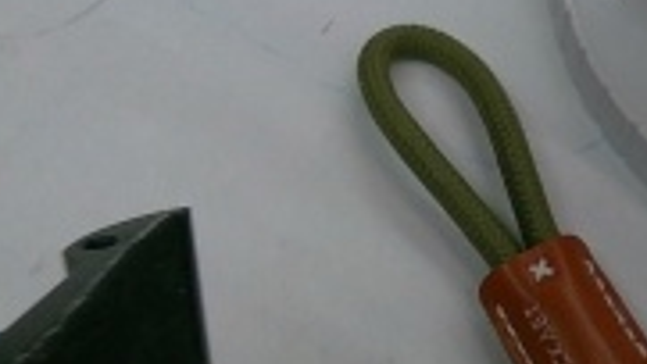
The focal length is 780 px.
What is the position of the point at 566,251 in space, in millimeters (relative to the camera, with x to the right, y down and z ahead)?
(46, 13, 142)

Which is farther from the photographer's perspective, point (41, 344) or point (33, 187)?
point (33, 187)

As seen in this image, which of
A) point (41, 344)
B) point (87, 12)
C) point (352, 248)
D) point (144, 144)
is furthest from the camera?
point (87, 12)

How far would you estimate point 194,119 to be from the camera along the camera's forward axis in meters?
0.190

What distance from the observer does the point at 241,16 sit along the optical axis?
202 mm

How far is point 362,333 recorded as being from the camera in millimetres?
157

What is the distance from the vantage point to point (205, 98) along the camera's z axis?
0.632 feet

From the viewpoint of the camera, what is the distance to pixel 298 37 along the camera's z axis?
195mm

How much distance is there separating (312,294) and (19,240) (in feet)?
0.224

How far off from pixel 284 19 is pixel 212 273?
0.218ft

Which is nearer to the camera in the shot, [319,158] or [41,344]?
[41,344]

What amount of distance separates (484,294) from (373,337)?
2.5 centimetres

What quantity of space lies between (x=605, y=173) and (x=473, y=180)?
0.029 meters

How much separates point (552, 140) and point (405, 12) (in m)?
0.050

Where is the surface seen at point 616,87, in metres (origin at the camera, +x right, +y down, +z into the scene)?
(0.060, -0.020, 0.153)

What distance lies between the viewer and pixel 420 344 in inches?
6.04

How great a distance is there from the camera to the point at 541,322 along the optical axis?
137 mm

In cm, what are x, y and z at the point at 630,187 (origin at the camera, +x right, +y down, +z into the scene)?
(6.5, 0.1, 15.7)

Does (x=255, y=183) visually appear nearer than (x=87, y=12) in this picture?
Yes

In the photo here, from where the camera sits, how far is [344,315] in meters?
0.160

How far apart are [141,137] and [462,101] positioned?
2.95 inches

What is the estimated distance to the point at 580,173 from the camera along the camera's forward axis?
6.35 inches

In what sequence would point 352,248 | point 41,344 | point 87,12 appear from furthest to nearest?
point 87,12, point 352,248, point 41,344
